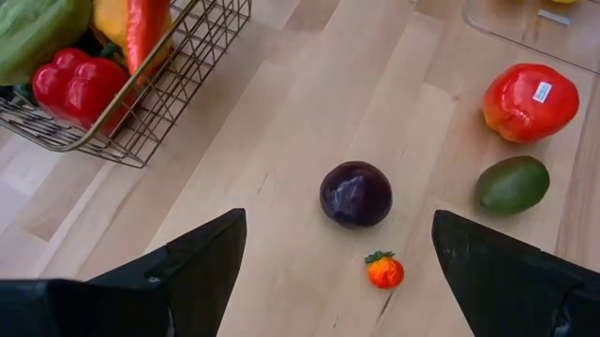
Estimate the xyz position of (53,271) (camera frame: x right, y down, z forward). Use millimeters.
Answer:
(-254, 102, 306)

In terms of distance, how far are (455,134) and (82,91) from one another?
1.311 feet

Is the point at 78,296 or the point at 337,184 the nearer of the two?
the point at 78,296

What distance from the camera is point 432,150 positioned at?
0.353 metres

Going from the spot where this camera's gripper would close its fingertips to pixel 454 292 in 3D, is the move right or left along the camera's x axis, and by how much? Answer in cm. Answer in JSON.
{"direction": "right", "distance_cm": 3.1}

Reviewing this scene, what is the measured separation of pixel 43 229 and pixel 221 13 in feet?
1.045

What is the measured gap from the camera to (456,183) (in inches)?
13.47

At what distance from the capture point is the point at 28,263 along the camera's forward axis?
1.009ft

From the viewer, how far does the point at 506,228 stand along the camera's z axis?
0.328m

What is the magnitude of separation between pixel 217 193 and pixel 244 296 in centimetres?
11.1

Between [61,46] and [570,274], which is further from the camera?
[61,46]

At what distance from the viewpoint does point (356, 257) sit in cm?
31.5

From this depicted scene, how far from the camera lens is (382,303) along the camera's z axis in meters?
0.303

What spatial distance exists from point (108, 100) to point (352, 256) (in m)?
0.293

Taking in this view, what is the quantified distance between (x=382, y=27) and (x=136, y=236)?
39.5cm

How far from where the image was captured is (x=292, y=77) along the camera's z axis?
37.9 centimetres

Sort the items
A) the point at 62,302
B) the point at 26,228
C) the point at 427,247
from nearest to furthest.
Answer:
the point at 62,302 → the point at 427,247 → the point at 26,228

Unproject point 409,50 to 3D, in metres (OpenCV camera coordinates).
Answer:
(0.140, -0.160, 0.396)

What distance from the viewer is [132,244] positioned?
0.316 meters

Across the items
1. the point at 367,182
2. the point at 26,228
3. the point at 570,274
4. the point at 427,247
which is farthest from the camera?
the point at 26,228

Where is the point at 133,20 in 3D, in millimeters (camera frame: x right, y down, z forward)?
(-174, -156, 308)

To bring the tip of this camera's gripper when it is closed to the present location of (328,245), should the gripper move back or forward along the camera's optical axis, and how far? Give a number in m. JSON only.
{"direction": "forward", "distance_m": 0.209}

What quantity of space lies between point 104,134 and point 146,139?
1.68 inches

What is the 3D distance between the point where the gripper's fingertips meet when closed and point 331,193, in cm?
18.5

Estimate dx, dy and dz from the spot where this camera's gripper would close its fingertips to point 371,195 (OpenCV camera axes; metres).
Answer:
(0.054, 0.003, 0.172)

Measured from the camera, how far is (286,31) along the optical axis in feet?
1.311

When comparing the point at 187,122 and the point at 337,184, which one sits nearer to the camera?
the point at 337,184
